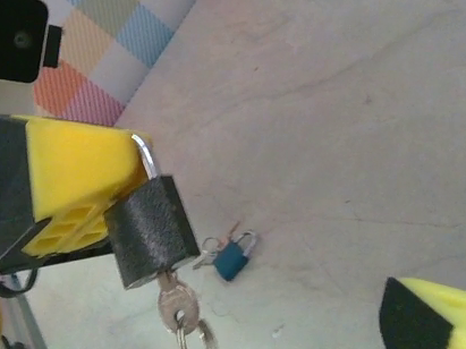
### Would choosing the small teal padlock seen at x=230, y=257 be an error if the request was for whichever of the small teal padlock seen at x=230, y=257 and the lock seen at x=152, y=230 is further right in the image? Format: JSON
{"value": "no"}

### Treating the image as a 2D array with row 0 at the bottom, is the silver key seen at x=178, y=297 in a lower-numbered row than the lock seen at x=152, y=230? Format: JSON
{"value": "yes"}

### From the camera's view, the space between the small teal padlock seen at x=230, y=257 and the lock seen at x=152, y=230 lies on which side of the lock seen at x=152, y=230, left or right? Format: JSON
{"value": "right"}

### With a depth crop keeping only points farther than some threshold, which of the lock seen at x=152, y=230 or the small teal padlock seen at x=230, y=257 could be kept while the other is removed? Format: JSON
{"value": "the small teal padlock"}

